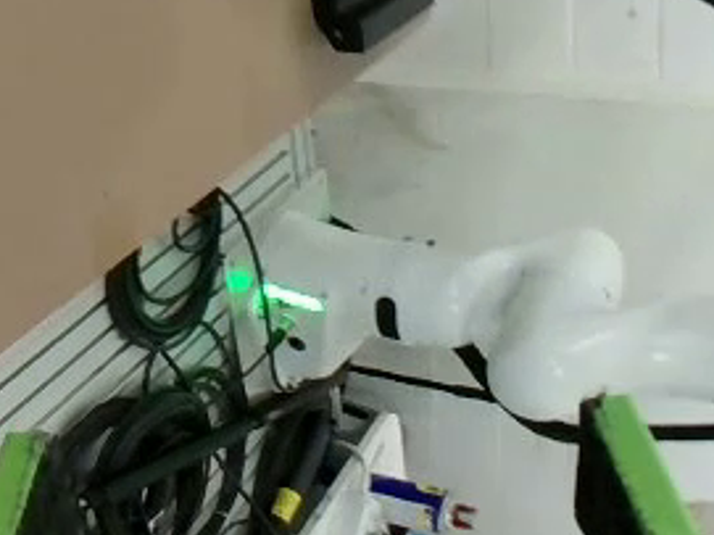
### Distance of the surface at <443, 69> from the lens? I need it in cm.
213.9cm

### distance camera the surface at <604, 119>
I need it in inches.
77.1in

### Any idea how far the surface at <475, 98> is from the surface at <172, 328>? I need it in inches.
50.9in

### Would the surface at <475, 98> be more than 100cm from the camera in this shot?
yes

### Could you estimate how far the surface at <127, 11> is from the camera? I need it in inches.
23.2in

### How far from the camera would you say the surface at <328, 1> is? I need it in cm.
80.9cm

